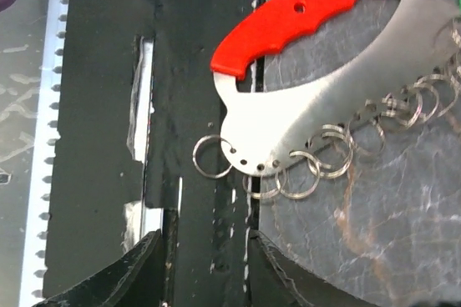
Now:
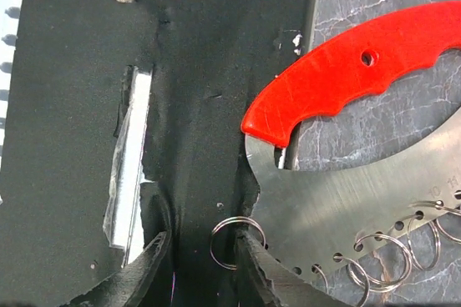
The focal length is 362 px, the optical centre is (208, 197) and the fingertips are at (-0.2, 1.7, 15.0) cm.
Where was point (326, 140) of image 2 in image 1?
[286, 69]
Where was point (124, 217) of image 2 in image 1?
[140, 137]
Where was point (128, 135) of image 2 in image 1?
[140, 83]
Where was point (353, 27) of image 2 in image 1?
out of view
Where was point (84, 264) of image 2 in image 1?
[116, 174]
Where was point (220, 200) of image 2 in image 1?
[210, 120]
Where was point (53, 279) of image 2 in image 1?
[95, 187]
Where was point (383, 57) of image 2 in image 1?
[311, 5]
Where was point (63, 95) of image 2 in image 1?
[96, 62]
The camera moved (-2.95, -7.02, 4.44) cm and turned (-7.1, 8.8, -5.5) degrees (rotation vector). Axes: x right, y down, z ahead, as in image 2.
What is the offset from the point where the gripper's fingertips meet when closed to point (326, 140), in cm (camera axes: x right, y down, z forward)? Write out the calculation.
Match in image 1: (286, 69)
Lens distortion: small
With the camera's turn undone = (286, 69) rotated by (7.1, -8.8, 5.5) degrees = (246, 26)
Shift in y = 26 - 140 = -114 px
Pixels from centre = 26 - 197 = -171 px
Depth = (focal length * move down - pixels from centre * move ahead) / shift = (362 * (-7.02) - (-171) * 4.44) / (-114) = (-2541.24 - (-759.24)) / (-114) = -1782 / (-114) = 15.6 cm
Right of the camera = (x - centre x) * depth / focal length = (326 - 208) * 15.6 / 362 = 5.1 cm
Down from the camera = (y - centre y) * depth / focal length = (140 - 197) * 15.6 / 362 = -2.5 cm
Offset = (right, down, depth) - fingertips = (5.1, -2.5, 15.6) - (-0.2, 1.7, 15.0) = (5.3, -4.2, 0.6) cm
Between the fingers? no
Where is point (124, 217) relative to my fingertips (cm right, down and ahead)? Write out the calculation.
Match in image 1: (140, 137)
Lens distortion: small
With the camera's turn undone = (140, 137) rotated by (7.1, -8.8, 5.5) degrees = (86, 77)
Shift in y = 77 - 217 = -140 px
Pixels from centre = 77 - 197 = -120 px
Depth = (focal length * move down - pixels from centre * move ahead) / shift = (362 * (-7.02) - (-120) * 4.44) / (-140) = (-2541.24 - (-532.8)) / (-140) = -2008.44 / (-140) = 14.3 cm
Right of the camera = (x - centre x) * depth / focal length = (124 - 208) * 14.3 / 362 = -3.3 cm
Down from the camera = (y - centre y) * depth / focal length = (217 - 197) * 14.3 / 362 = 0.8 cm
Offset = (right, down, depth) - fingertips = (-3.3, 0.8, 14.3) - (-0.2, 1.7, 15.0) = (-3.1, -0.9, -0.7) cm
Between the fingers? maybe
